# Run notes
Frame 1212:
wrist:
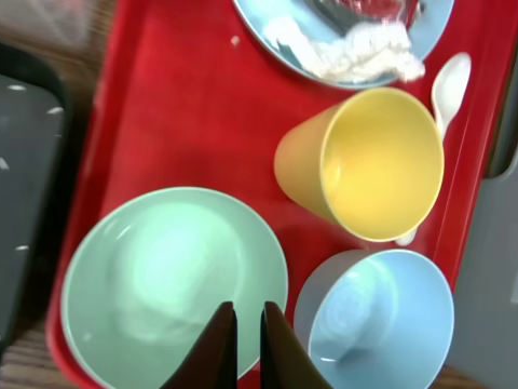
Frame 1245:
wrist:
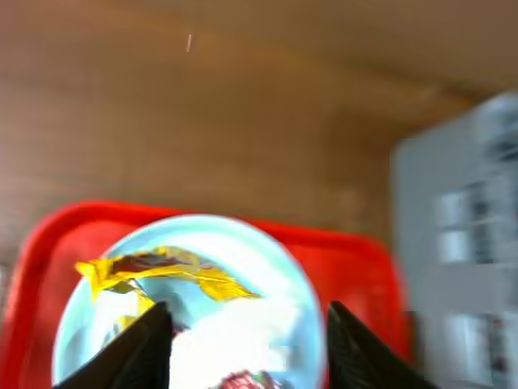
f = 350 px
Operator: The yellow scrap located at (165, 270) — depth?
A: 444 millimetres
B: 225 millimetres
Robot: B
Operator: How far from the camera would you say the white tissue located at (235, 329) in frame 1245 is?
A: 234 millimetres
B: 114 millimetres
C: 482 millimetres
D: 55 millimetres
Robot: A
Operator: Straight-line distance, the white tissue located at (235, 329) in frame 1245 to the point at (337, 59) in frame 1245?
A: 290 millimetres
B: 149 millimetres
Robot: A
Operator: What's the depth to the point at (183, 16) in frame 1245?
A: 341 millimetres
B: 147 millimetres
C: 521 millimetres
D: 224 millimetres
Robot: A
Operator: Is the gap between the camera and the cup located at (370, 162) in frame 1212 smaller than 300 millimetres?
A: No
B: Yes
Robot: B
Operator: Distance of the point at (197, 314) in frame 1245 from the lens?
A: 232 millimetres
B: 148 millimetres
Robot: A
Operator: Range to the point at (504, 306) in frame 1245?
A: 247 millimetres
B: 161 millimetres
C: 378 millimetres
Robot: A
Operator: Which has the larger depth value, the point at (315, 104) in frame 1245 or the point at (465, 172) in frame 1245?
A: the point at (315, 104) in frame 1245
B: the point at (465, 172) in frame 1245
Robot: A
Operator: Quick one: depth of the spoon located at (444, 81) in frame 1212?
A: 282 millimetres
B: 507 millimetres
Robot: A
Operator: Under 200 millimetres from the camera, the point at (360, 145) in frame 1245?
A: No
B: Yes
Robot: A
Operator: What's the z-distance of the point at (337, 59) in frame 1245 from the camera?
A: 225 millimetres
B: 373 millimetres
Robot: B
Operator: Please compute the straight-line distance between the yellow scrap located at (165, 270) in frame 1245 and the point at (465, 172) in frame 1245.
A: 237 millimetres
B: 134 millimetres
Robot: A
